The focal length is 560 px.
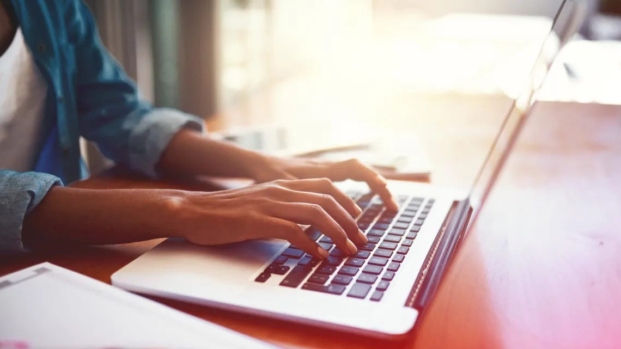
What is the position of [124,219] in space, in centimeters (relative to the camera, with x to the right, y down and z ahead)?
(-20, 5, 61)

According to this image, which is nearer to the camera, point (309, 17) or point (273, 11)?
point (273, 11)

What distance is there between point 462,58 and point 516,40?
1.68 ft

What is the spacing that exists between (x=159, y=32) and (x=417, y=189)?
1.79 m

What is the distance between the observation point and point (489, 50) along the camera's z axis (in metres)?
4.74

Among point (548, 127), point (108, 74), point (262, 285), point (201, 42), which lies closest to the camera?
point (262, 285)

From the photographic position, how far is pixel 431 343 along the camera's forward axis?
1.51 feet

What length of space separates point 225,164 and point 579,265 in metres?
0.53

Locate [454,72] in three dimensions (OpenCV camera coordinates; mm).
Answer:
(1021, -725, 3984)

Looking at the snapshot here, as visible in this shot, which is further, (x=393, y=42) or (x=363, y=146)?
(x=393, y=42)

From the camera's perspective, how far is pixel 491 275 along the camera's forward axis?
59 cm

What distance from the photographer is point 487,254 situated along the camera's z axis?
0.64 meters

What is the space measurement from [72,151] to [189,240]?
0.52m

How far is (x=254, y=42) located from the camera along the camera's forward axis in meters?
3.31

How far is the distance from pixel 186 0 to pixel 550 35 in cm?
200

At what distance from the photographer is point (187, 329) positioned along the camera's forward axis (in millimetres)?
421

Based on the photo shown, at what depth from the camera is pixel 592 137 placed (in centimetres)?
120

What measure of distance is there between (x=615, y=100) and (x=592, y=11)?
167 inches

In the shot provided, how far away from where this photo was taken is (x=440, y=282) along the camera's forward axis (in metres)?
0.52

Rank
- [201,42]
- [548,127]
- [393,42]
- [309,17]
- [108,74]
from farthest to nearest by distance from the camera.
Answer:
[393,42] > [309,17] > [201,42] > [548,127] > [108,74]

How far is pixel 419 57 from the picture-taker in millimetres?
4752

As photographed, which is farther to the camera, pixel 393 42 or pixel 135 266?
pixel 393 42

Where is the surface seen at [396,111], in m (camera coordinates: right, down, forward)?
(0.23, -0.17, 1.49)
